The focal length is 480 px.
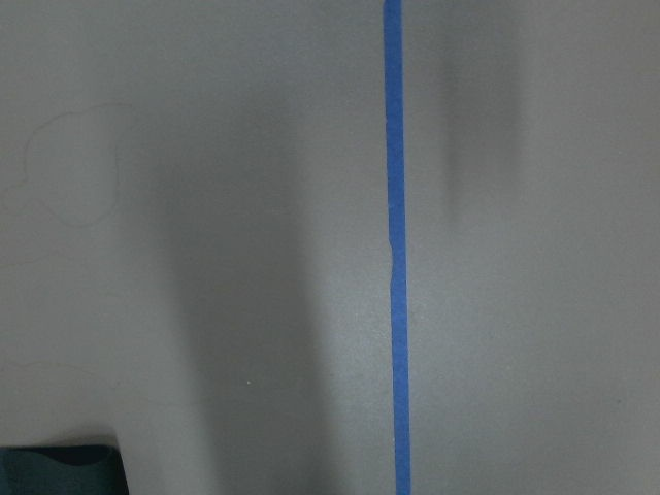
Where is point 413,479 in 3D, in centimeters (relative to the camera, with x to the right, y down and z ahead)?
(5.6, 15.7, 32.0)

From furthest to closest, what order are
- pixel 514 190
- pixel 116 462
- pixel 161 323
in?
pixel 116 462
pixel 161 323
pixel 514 190

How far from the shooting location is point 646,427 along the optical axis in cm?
30.0

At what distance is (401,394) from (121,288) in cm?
19.3

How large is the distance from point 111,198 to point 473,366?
0.815ft

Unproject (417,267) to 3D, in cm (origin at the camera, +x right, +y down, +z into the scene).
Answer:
(5.3, 1.3, 28.8)

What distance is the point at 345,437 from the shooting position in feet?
1.040

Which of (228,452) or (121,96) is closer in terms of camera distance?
(121,96)

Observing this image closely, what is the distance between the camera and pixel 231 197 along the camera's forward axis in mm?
288

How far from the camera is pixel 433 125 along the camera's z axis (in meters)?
0.270

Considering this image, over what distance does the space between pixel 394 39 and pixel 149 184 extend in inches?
6.56

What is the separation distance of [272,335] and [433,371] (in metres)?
0.105

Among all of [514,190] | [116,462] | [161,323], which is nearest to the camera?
[514,190]

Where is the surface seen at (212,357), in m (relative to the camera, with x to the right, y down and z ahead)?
(-0.077, 0.073, 0.311)

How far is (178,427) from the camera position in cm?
32.4

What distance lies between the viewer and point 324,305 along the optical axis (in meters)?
0.298

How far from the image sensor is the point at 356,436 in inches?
12.44

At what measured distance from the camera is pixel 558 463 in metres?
0.310

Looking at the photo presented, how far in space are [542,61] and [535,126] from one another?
0.034 m

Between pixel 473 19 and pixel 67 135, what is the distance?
0.245 meters

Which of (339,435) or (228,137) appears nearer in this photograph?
(228,137)

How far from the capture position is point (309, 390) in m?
0.311

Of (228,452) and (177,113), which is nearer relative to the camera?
(177,113)
